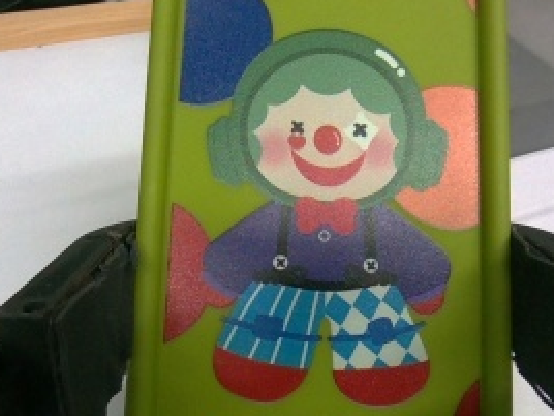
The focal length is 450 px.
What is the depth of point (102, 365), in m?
0.07
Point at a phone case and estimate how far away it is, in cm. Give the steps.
Position in the image: (319, 371)
Edge pixels: (139, 233), (507, 233)
Apparent span = 507 - 139 = 368 px
Real span ~ 6.9 cm
Depth = focal length * real span / apparent span = 450 * 6.9 / 368 = 8.4 cm
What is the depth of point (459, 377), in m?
0.09
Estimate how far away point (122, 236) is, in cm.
8.4
